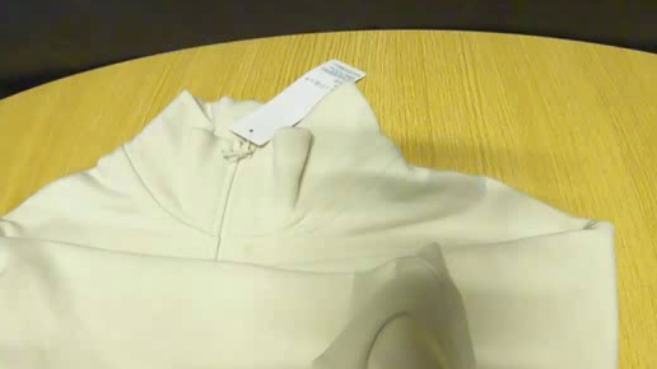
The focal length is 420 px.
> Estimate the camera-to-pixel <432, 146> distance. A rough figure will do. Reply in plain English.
256 mm, roughly.
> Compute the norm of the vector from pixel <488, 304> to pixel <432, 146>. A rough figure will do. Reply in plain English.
Best guess: 121 mm.
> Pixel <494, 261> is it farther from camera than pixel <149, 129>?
No.
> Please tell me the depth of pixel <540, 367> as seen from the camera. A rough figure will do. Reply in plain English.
Its depth is about 163 mm.
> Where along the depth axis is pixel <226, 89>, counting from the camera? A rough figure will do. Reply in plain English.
About 323 mm from the camera.
